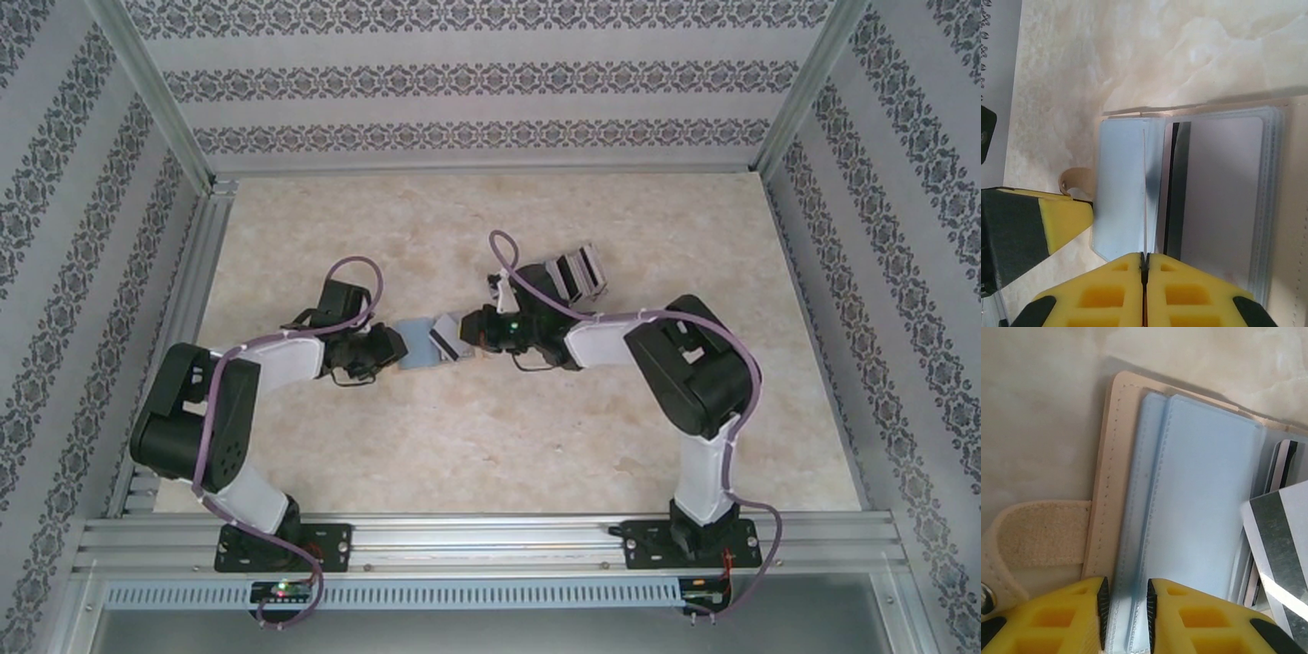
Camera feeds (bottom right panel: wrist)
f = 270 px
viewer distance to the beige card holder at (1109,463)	8.7 cm.
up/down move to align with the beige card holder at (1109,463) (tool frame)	4.2 cm up.
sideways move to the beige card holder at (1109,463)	0.6 cm left.
